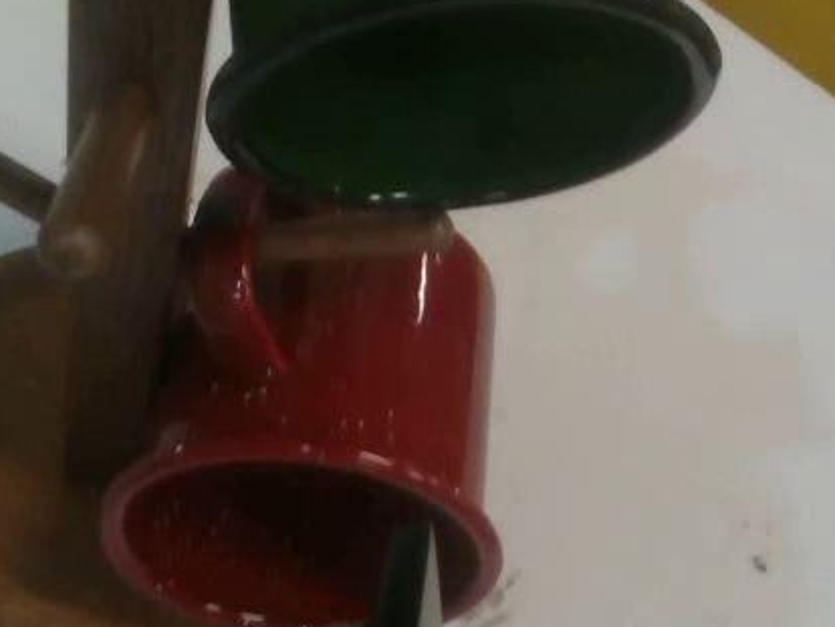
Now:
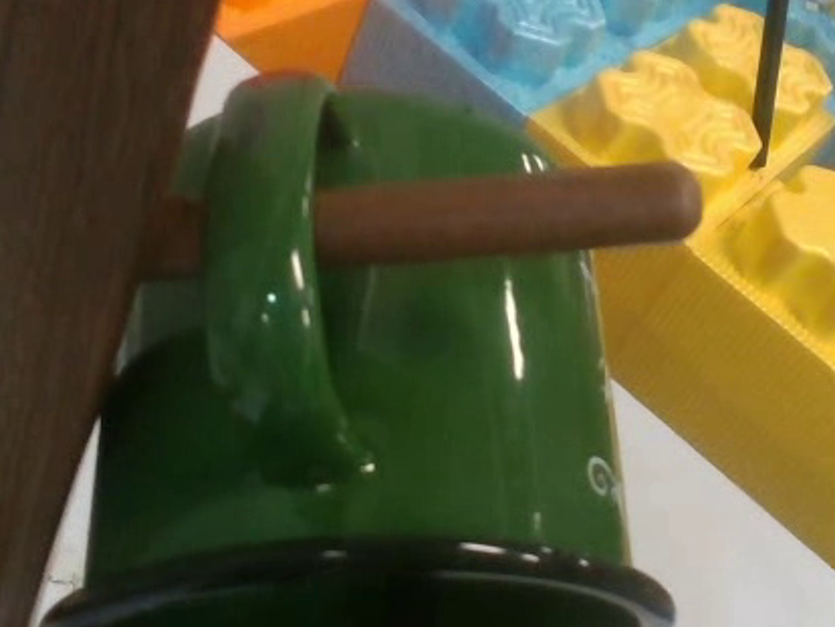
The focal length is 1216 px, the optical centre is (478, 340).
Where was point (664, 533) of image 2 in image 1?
[745, 132]
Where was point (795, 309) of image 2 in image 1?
out of view
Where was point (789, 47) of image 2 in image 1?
out of view
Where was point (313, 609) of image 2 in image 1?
[422, 61]
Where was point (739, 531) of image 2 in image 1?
[818, 125]
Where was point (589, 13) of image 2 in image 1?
out of view
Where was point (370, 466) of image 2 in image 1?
out of view
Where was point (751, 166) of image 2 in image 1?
out of view
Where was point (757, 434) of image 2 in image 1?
out of view
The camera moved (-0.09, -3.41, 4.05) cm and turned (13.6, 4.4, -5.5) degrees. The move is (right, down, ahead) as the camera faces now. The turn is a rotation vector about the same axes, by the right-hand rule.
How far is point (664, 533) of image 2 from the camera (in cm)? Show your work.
Same point in image 1: (745, 132)
Lens distortion: small
Without the rotation = (745, 132) rotated by (-13.6, -4.4, 5.5) degrees = (651, 445)
Shift in y = 445 − 533 = -88 px
Pixels from centre = 445 − 340 = 105 px
Depth = (focal length × move down − pixels from centre × move ahead) / shift = (1216 × (-3.41) − 105 × 4.05) / (-88) = (-4146.56 − 425.25) / (-88) = -4571.81 / (-88) = 52.0 cm
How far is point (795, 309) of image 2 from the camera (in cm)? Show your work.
Same point in image 1: out of view, so can't triangulate
Depth by eye ≈ 83.3 cm
